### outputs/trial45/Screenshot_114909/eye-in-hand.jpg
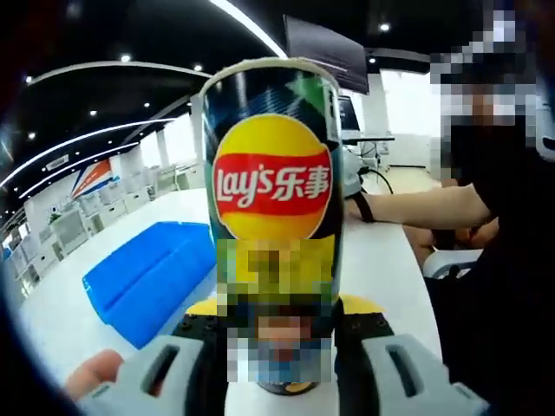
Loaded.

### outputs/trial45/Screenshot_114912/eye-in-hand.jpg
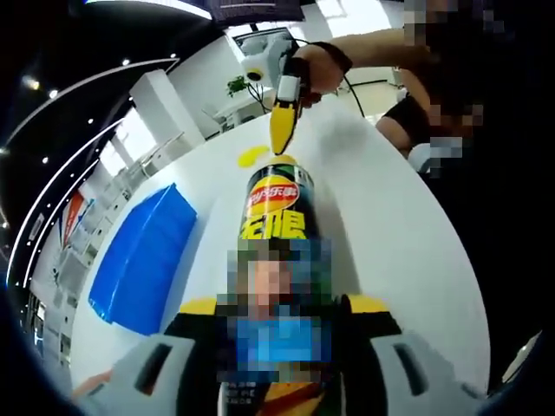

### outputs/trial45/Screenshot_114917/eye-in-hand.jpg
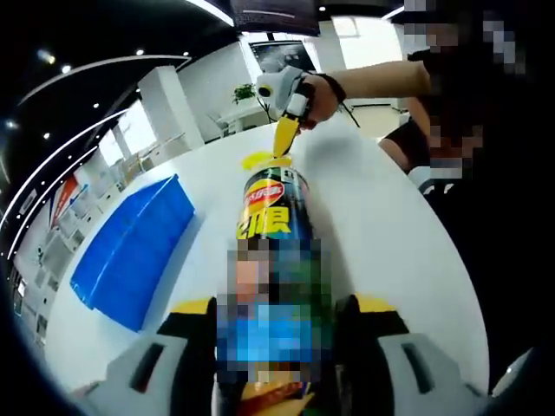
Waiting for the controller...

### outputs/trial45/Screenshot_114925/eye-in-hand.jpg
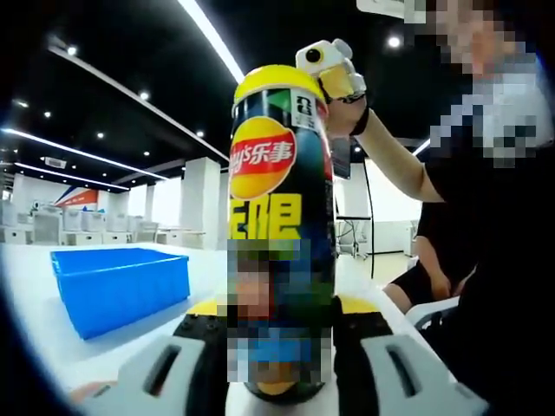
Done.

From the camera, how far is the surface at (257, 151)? It's 92 mm away.
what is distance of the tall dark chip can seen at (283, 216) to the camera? Roughly 87 mm from the viewpoint.
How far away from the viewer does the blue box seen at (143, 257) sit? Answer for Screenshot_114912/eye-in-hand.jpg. Close to 166 mm.
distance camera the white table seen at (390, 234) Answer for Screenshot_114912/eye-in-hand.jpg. Its depth is about 143 mm.
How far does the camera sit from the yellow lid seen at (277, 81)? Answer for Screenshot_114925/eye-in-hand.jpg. Its depth is about 96 mm.
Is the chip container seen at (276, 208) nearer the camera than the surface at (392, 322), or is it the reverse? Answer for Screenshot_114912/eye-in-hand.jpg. Going with the surface at (392, 322).
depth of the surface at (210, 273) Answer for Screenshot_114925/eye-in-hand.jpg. The surface at (210, 273) sits about 436 mm away.
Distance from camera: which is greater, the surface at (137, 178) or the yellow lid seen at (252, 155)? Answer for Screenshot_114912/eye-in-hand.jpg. The farther one is the surface at (137, 178).
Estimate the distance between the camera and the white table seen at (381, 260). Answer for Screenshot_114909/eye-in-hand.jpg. Maybe 246 mm.
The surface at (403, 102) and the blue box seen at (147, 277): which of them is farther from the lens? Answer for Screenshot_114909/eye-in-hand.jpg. It would be the surface at (403, 102).
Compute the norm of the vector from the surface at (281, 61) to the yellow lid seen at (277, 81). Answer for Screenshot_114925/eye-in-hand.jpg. roughly 2549 mm
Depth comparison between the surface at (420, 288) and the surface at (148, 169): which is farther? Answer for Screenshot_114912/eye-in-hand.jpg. The surface at (148, 169) is more distant.
